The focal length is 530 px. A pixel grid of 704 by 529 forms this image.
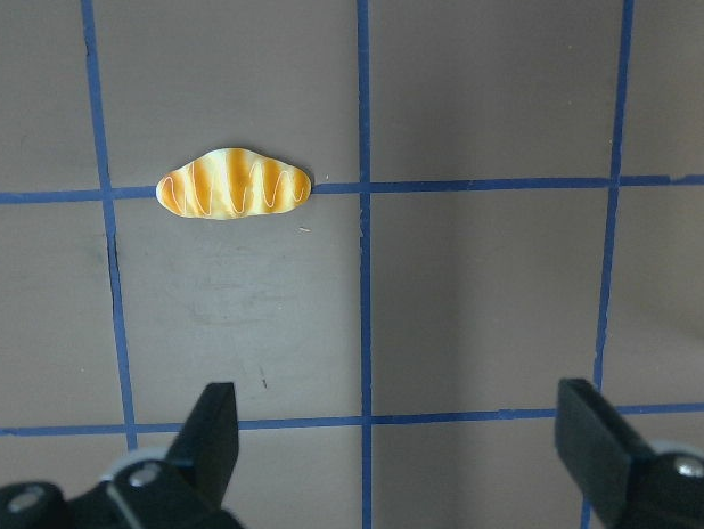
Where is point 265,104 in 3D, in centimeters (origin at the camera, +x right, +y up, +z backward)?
(-7.7, 14.4, -48.0)

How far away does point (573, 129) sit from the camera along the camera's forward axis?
0.493 meters

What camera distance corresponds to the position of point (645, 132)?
1.627 ft

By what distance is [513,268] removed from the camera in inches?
20.47

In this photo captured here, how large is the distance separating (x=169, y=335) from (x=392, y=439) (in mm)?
249

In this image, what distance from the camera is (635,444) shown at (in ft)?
0.359

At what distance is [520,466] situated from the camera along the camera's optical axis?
0.565 m

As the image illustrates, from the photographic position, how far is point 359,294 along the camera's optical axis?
0.520 m

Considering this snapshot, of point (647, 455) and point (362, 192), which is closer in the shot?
point (647, 455)

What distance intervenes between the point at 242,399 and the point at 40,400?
7.84 inches

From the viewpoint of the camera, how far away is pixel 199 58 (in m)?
0.470

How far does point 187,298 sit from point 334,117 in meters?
0.221

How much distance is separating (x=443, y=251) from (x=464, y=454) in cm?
21.9

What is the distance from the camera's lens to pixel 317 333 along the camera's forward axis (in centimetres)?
52.7

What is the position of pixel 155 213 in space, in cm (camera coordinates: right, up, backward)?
(-18.3, 4.7, -49.8)

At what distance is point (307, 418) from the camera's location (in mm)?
546

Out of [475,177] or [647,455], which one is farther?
[475,177]

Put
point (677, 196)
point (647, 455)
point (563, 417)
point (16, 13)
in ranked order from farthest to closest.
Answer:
point (677, 196), point (16, 13), point (563, 417), point (647, 455)

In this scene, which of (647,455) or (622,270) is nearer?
(647,455)

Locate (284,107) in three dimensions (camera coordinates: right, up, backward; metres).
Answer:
(-0.061, 0.141, -0.481)

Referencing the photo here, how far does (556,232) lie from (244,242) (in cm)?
30.0

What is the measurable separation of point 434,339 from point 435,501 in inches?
7.19

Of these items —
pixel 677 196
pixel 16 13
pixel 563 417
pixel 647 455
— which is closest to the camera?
pixel 647 455
